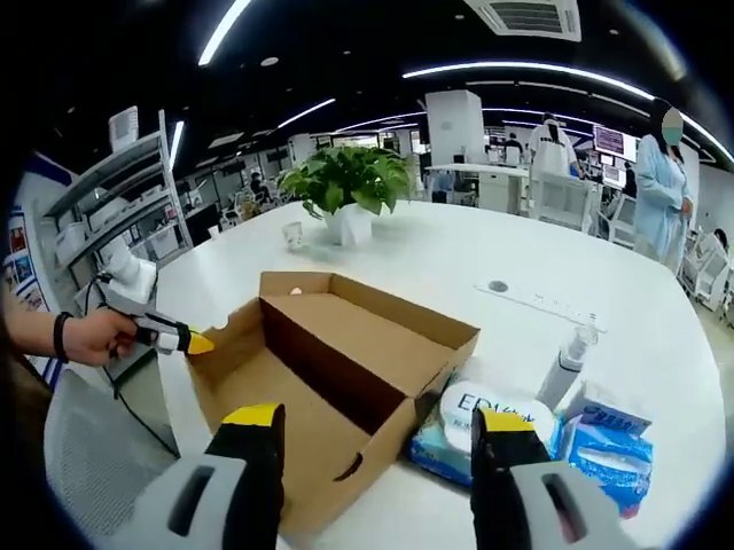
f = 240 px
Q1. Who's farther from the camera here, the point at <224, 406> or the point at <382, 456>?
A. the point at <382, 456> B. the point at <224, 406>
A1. B.

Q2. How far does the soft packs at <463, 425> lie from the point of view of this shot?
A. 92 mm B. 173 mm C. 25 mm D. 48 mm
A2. B.

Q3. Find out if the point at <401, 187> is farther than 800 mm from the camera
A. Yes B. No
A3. B.

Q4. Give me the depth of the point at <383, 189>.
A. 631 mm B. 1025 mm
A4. A.

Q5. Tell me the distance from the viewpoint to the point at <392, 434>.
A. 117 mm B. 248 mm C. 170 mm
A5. C.

